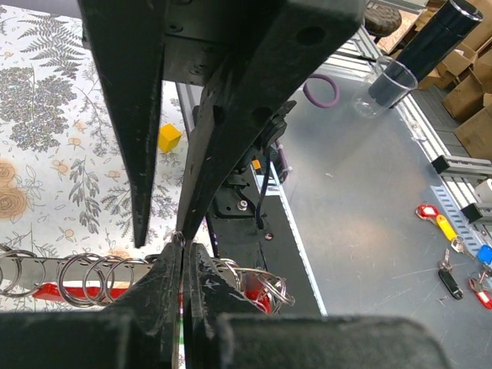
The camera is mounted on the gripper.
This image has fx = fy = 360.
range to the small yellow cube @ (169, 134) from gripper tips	0.367 m
